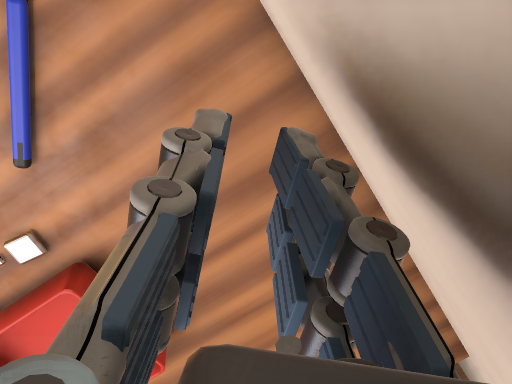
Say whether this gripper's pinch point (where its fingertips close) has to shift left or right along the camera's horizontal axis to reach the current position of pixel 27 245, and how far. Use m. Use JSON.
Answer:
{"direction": "left", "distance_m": 0.209}

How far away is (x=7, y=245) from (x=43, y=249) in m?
0.031

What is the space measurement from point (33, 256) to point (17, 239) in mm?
22

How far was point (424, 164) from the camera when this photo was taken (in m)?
0.130

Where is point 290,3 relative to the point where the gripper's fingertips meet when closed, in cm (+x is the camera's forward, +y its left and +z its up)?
(4.0, -1.7, 8.8)

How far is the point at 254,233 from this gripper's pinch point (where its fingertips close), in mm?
275

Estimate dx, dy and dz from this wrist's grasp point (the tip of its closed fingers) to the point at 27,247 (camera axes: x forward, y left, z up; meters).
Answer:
(0.241, 0.210, -0.048)

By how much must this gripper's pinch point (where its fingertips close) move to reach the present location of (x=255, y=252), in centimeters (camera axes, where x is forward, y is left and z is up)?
(28.3, -0.1, -5.9)

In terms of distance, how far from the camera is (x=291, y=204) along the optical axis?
140 millimetres

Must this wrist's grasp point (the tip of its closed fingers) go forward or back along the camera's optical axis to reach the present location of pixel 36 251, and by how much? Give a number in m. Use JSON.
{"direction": "forward", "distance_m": 0.244}

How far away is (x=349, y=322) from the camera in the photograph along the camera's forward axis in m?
0.099

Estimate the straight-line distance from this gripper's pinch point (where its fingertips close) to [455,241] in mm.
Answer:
79

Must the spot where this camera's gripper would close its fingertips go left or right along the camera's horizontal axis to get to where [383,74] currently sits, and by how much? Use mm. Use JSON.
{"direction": "right", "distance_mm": 36}

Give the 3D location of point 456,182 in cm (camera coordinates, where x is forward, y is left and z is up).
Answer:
(10.8, -5.1, 0.2)

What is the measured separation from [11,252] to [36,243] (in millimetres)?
25

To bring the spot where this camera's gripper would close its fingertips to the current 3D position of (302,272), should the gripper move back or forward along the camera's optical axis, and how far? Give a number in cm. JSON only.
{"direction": "back", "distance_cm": 2.1}

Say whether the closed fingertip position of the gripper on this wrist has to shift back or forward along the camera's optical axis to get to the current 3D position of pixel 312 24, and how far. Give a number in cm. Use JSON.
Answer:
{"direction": "forward", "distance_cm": 1.9}

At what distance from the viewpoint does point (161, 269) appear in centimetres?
7.9

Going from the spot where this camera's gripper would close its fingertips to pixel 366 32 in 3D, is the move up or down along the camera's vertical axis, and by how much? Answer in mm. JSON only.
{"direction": "up", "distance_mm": 42}

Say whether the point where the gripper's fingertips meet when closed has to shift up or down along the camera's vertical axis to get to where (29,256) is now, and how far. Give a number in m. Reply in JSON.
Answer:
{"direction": "down", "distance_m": 0.057}
